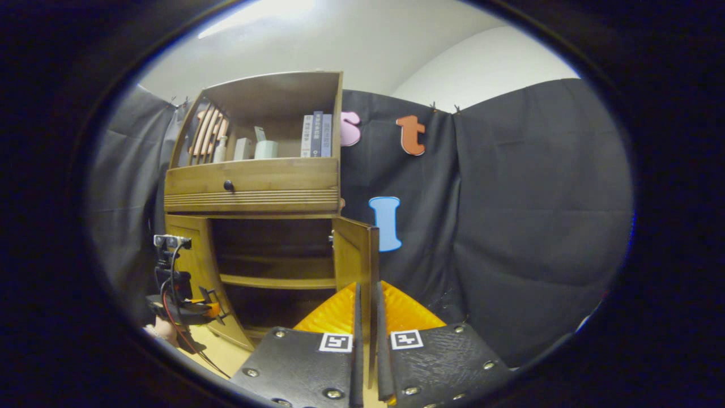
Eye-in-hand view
Input: Quick one: depth of the spot at pixel (433, 160) in meters?
Output: 1.017
Input: Is distance camera to the spot at pixel (409, 139) smaller than 2 meters?
Output: yes
Input: Between the spot at pixel (233, 166) and the spot at pixel (422, 285), which is nearer the lens?
Output: spot at pixel (233, 166)
Input: Along the viewing direction, how far away is the spot at pixel (420, 167) in meters?
Output: 0.997
